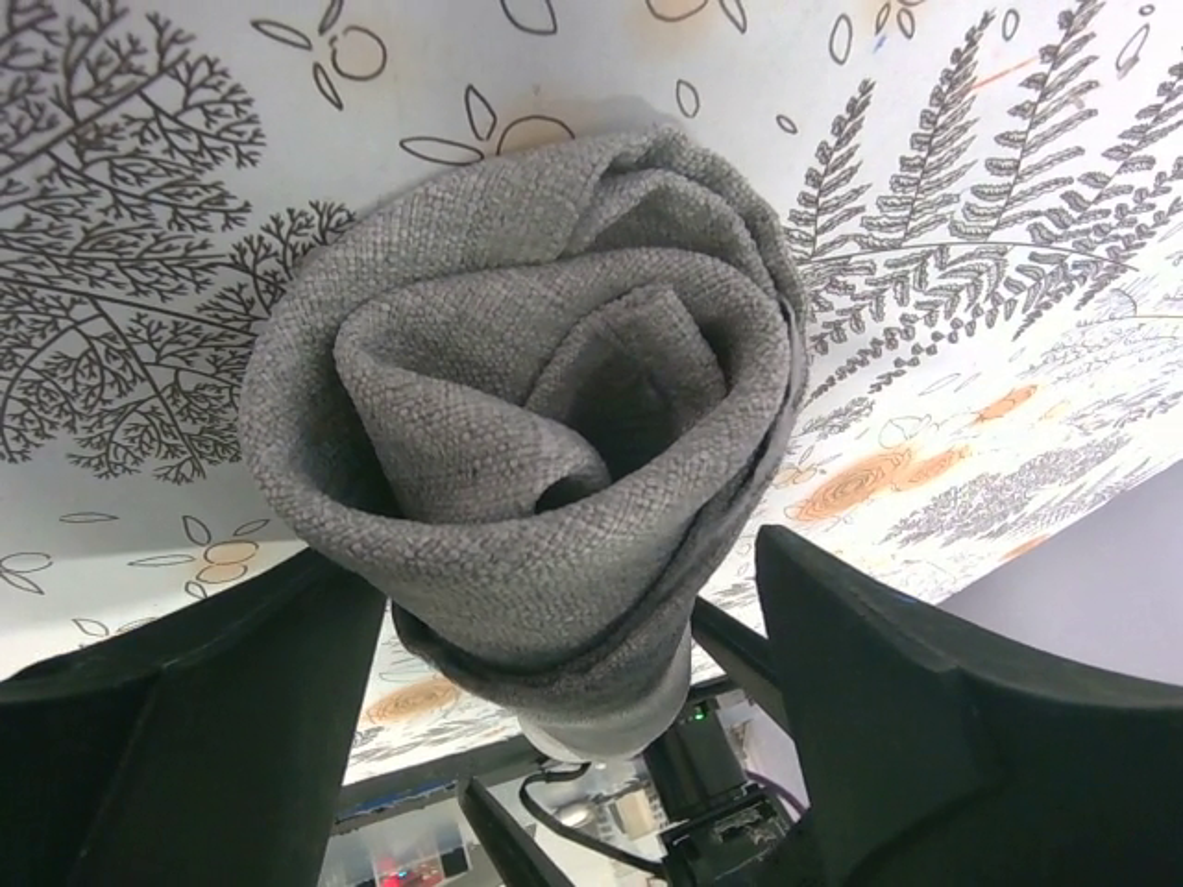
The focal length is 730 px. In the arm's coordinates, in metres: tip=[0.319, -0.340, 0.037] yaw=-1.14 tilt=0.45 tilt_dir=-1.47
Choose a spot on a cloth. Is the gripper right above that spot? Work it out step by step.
Cloth: at (531, 536)
Going straight down, the gripper lands at: (539, 473)
Offset right in the picture ≈ -0.016 m
Offset up in the picture ≈ 0.069 m (measured in the arm's xy plane; from this camera angle, the point appears below the landing spot)
Picture right, in the arm's axes = (cos(yaw), sin(yaw)) = (cos(-1.14), sin(-1.14)) = (0.418, -0.909)
Picture up, in the arm's axes = (-sin(yaw), cos(yaw)) = (0.909, 0.418)
Move = offset right × picture right + offset up × picture up = -0.016 × (0.418, -0.909) + 0.069 × (0.909, 0.418) = (0.056, 0.043) m
Goal = tip + move = (0.319, -0.340) + (0.056, 0.043) = (0.375, -0.297) m
Distance to move = √(0.056² + 0.043²) = 0.071 m
Lined up (within 0.02 m)? 0.071 ≥ 0.02, so no
